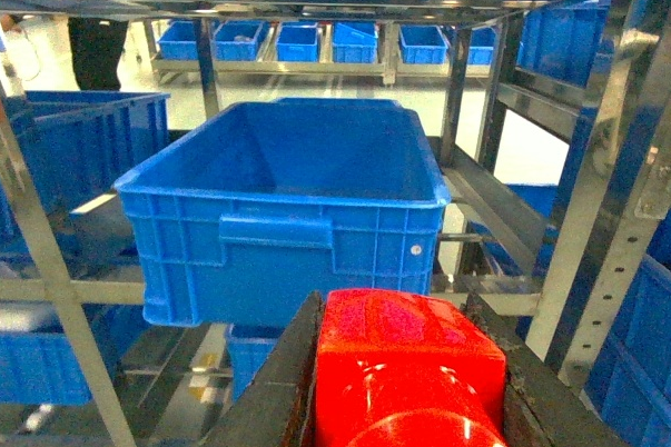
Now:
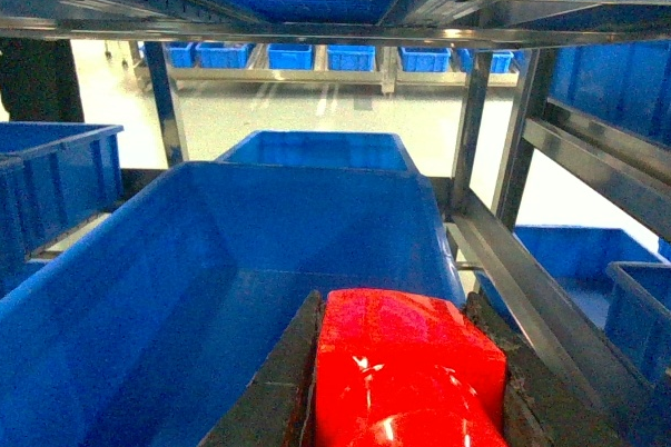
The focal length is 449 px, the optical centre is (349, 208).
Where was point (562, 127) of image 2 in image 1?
[530, 88]
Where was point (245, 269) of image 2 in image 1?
[280, 187]
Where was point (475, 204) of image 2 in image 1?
[461, 155]
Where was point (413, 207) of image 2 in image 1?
[407, 133]
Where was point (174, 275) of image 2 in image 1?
[233, 180]
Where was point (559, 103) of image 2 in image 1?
[525, 70]
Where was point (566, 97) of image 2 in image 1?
[532, 64]
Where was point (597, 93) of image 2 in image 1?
[552, 59]
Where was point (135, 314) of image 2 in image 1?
hidden
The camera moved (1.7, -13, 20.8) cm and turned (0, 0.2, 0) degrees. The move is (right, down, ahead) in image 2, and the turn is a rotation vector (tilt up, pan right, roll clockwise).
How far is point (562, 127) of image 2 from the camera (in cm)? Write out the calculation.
In image 1: (530, 88)
Lens distortion: small
With the camera's turn undone = (530, 88) rotated by (0, -0.2, 0) degrees = (528, 88)
Shift in y = 88 - 127 = -39 px
Pixels from centre = 88 - 208 = -120 px
Depth = (focal length · move down - pixels from centre · move ahead) / shift = (449 · (-13) - (-120) · 20.8) / (-39) = (-5837 - (-2496)) / (-39) = -3341 / (-39) = 85.7 cm
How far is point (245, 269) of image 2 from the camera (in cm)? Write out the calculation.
In image 1: (280, 187)
Lens distortion: small
With the camera's turn undone = (280, 187) rotated by (0, -0.2, 0) degrees = (278, 187)
Shift in y = 187 - 269 = -82 px
Pixels from centre = 187 - 208 = -21 px
Depth = (focal length · move down - pixels from centre · move ahead) / shift = (449 · (-13) - (-21) · 20.8) / (-82) = (-5837 - (-436.8)) / (-82) = -5400.2 / (-82) = 65.9 cm
